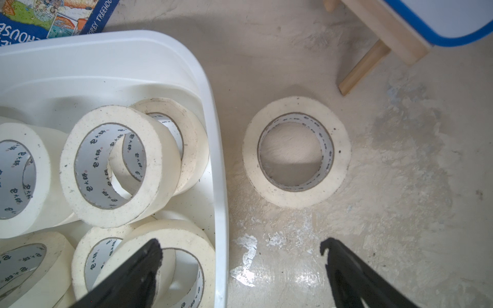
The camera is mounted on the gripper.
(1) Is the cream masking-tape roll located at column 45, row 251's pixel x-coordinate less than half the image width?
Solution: yes
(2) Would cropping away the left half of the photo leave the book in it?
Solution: no
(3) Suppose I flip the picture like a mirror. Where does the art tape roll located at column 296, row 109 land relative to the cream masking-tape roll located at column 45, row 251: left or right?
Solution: left
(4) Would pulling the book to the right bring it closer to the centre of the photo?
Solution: yes
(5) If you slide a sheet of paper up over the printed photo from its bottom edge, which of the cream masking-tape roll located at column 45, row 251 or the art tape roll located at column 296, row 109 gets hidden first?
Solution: the cream masking-tape roll
